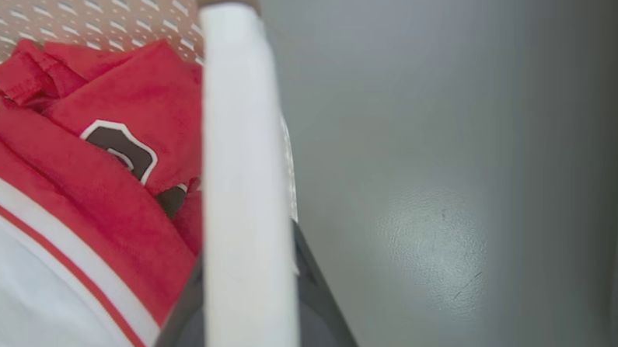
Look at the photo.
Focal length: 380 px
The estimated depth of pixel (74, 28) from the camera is 0.16 m.
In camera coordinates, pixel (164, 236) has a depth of 0.14 m.
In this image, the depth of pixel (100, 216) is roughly 0.13 m.
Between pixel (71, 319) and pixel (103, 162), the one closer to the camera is pixel (71, 319).
